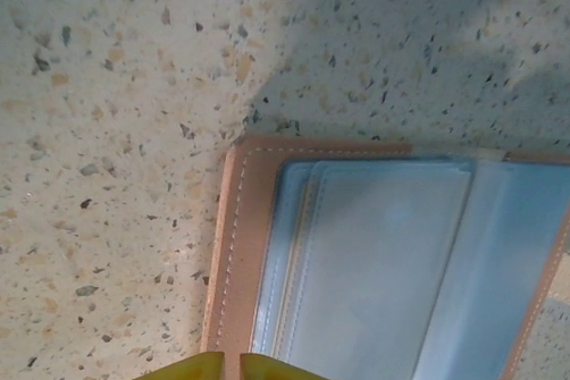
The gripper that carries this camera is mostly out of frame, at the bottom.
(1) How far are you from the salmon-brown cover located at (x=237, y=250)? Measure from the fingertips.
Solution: roughly 1.1 in
